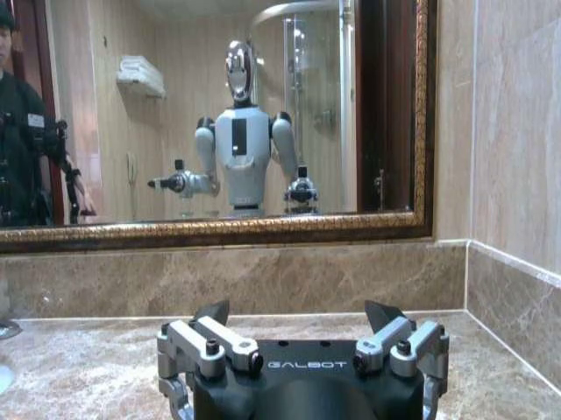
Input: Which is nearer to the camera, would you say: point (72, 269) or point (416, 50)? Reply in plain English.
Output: Between point (72, 269) and point (416, 50), the one closer to the camera is point (416, 50).
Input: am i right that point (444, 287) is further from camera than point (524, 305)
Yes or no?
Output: yes
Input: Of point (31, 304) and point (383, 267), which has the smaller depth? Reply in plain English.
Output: Checking point (31, 304) against point (383, 267), the one with less depth is point (383, 267).
